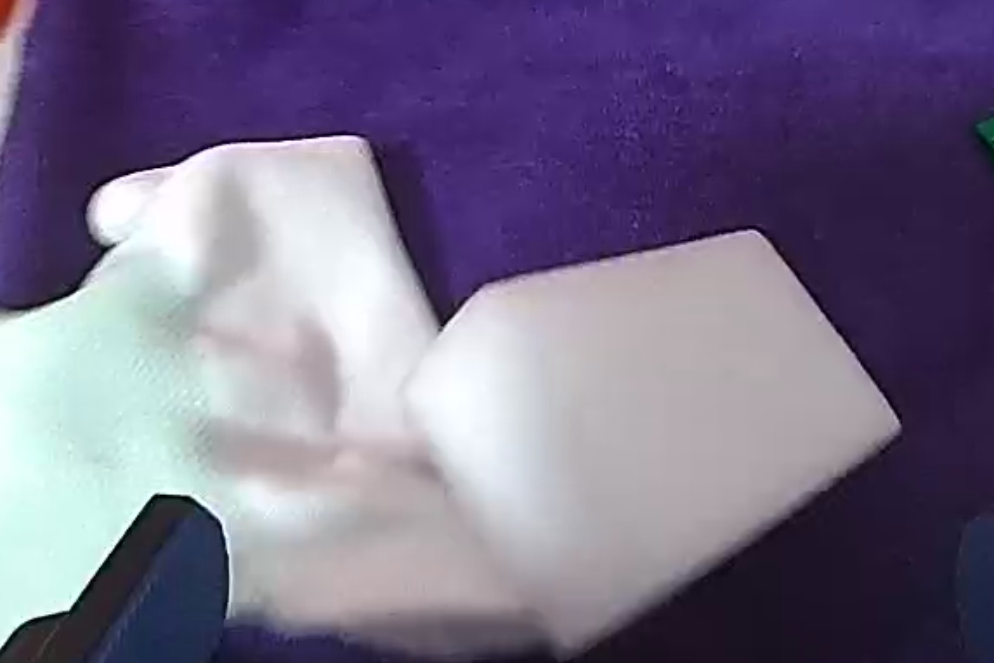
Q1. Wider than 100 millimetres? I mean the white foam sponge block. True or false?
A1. false

